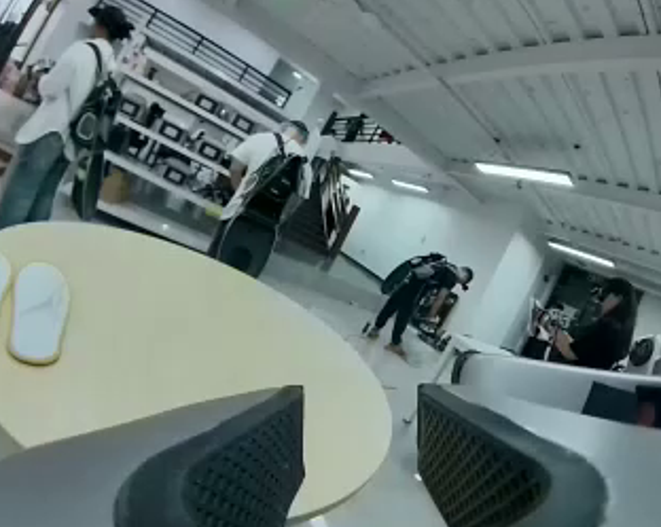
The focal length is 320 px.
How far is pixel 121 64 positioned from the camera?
2.451 metres

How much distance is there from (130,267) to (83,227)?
22.8cm

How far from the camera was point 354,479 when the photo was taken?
49.6cm

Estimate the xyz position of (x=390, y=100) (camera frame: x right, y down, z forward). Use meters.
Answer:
(0.808, -2.241, 3.987)

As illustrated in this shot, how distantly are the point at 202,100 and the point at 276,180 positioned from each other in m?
1.770

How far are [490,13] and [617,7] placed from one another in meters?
0.900

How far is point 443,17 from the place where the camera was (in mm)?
2004

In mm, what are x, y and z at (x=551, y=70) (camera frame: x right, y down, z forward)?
(1539, -1333, 1685)

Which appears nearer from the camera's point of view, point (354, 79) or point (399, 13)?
point (399, 13)

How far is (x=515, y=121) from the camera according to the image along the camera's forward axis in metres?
2.878

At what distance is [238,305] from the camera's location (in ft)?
3.156

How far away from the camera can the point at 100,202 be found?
2837mm

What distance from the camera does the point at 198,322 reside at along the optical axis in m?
0.745

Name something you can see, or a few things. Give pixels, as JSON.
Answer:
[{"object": "slippers", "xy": [39, 314]}]

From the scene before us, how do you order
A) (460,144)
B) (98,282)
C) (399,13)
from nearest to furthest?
(98,282), (399,13), (460,144)

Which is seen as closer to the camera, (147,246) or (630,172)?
(147,246)

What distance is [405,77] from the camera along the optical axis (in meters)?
3.079

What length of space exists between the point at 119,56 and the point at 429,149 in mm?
4227
